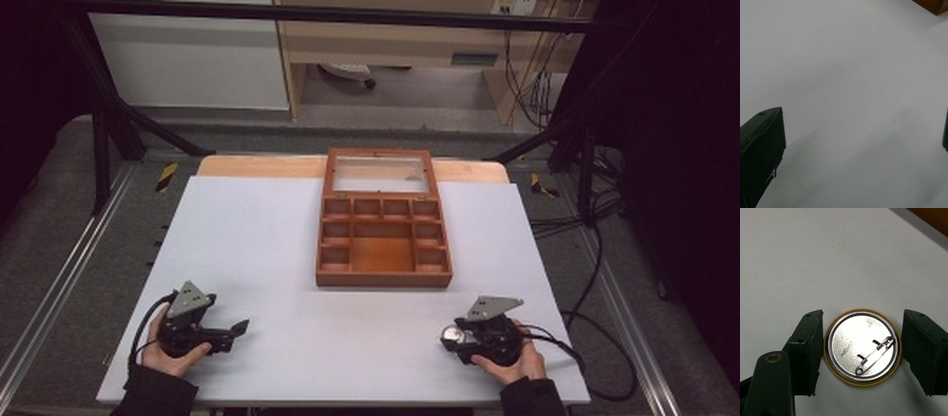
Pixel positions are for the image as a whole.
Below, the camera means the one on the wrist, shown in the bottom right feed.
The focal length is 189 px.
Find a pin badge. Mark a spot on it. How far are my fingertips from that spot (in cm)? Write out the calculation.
Where the fingertips would meet: pixel (861, 322), depth ~ 11.2 cm
Pin badge: pixel (862, 347), depth ~ 9.0 cm
Forward = object depth - fingertip depth = 9.0 - 11.2 = -2.2 cm
Right of the fingertips ~ -0.1 cm
Down from the fingertips ~ 1.1 cm
Total distance = sqrt(forward**2 + right**2 + down**2) = sqrt((-2.2)**2 + (-0.1)**2 + 1.1**2) = 2.5 cm
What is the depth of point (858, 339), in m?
0.09
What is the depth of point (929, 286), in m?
0.12
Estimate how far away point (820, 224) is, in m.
0.15
